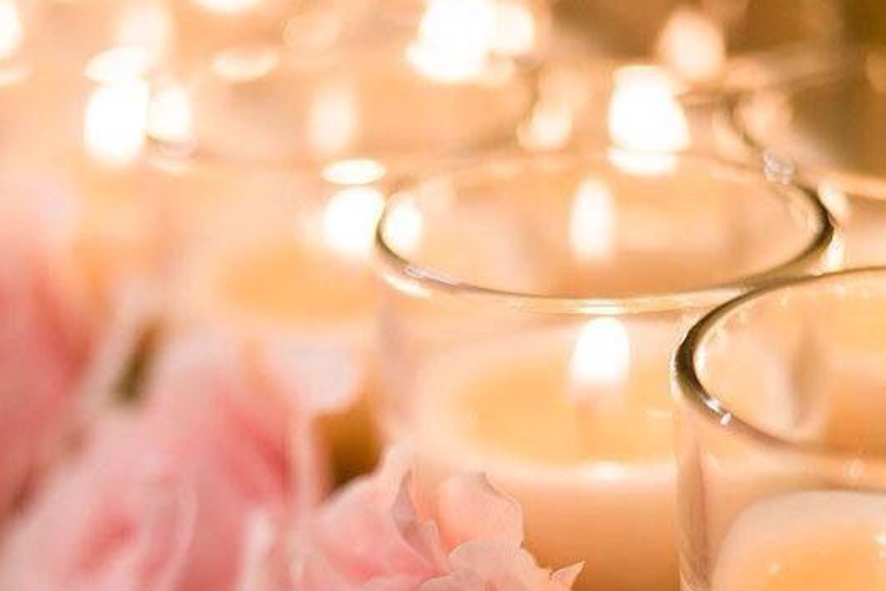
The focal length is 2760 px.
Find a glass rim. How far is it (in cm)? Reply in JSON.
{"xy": [600, 302], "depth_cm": 35.2}
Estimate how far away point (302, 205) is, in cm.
43.6
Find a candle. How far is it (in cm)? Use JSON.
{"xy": [568, 342], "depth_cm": 39.2}
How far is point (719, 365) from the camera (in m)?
0.334
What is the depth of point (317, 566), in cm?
35.0
